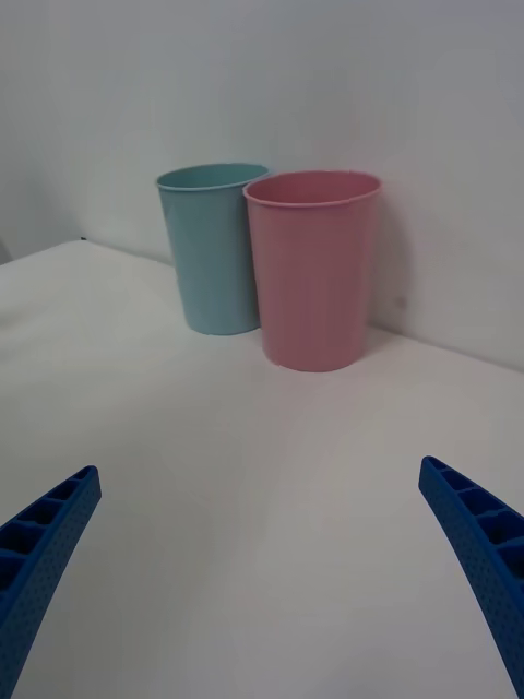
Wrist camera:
Answer this for the image: the surface at (471, 424) closer to the camera than the light blue bin at (213, 248)?
Yes
Answer this for the image: the surface at (459, 623) closer to the camera than the surface at (294, 402)?
Yes
Answer this for the image: the surface at (233, 524) closer to the camera than the surface at (249, 446)?
Yes
For this image, determine the depth of the surface at (222, 423).
Approximately 49.8 cm
